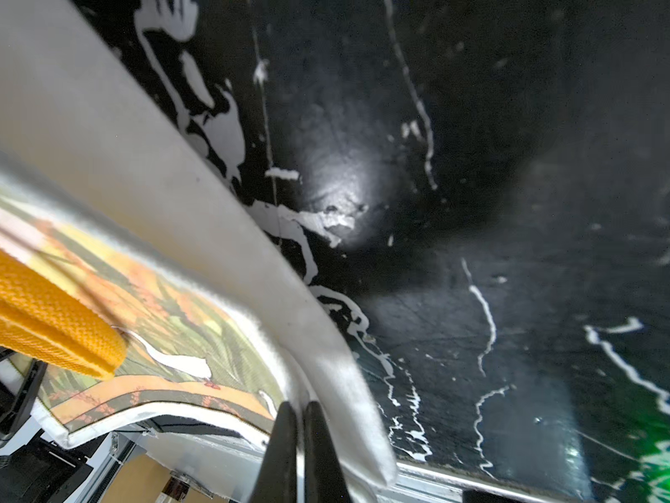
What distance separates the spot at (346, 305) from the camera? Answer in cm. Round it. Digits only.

11

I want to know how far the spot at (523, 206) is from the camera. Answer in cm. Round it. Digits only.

7

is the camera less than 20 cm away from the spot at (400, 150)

yes

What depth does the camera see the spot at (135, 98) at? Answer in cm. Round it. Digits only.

7

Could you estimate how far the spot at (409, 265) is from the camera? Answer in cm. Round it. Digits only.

9

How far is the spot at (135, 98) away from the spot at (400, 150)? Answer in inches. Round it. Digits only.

3

